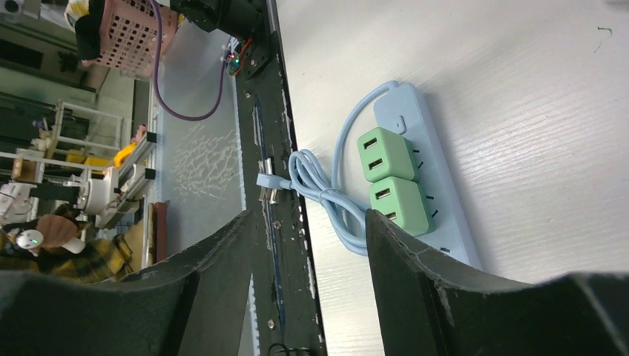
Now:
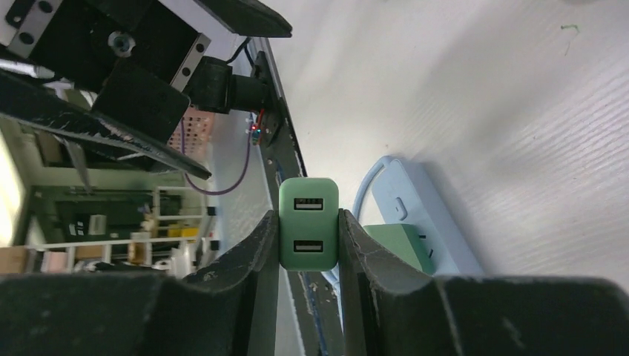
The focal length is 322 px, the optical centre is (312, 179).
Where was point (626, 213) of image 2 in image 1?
[606, 185]
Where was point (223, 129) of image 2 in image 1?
[182, 52]
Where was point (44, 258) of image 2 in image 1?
out of view
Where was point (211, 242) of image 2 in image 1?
[146, 170]
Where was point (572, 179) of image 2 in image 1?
[571, 154]
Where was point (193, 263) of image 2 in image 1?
[115, 190]
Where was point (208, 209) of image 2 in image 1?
[148, 135]
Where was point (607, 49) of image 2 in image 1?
out of view
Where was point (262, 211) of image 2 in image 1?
[226, 144]
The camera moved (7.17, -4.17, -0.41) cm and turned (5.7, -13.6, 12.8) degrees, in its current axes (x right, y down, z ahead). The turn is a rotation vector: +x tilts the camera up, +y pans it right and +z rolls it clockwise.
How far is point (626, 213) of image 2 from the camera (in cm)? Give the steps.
Same point in image 1: (606, 185)
Lens distortion: small
Corrected for the turn = (606, 185) rotated by (-5.7, 13.6, -12.8) degrees = (782, 128)
Parallax in x = 782 − 626 = 156 px
Pixels from centre = 782 − 312 = 470 px
Depth = (focal length × move right − pixels from centre × move ahead) ÷ parallax = (322 × 7.17 − 470 × (-0.41)) ÷ 156 = (2308.74 − (-192.7)) ÷ 156 = 2501.44 ÷ 156 = 16.0 cm
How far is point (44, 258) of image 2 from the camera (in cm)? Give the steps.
Same point in image 1: out of view, so can't triangulate
Depth by eye ≈ 341.6 cm
